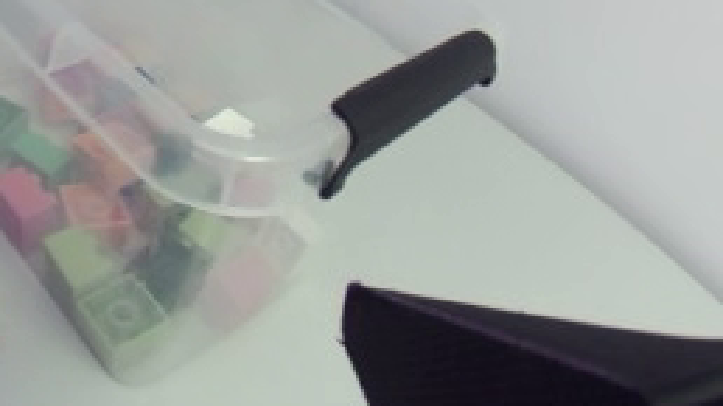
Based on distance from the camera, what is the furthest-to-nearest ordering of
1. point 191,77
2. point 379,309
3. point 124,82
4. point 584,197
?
1. point 584,197
2. point 191,77
3. point 124,82
4. point 379,309

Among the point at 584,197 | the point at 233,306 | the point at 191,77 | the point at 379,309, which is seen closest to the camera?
the point at 379,309

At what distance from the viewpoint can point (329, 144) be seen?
6.32 inches

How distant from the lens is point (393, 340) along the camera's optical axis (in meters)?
0.09

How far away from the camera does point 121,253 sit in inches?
8.49

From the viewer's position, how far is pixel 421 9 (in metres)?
0.29

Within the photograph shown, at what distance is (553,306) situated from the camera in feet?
1.44

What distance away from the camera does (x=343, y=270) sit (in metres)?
0.39

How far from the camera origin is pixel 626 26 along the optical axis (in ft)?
1.68

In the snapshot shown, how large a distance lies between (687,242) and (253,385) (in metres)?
0.45

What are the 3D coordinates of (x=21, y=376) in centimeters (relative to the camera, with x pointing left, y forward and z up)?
(14.9, 25.3, -8.4)

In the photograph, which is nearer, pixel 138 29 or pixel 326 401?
pixel 326 401

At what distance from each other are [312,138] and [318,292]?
216 millimetres

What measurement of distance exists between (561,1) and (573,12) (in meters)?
0.01

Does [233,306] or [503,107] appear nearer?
[233,306]

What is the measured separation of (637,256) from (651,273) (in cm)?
2.0

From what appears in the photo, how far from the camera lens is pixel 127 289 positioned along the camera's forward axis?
0.737ft

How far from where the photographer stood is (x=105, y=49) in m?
0.15

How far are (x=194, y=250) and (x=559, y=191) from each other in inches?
16.76

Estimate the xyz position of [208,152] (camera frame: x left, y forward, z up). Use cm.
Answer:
(3.4, 14.1, 1.1)

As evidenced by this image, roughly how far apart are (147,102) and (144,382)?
0.573 ft

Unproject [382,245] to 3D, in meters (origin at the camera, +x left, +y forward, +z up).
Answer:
(-0.014, 0.413, -0.027)

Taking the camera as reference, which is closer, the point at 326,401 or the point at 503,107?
the point at 326,401
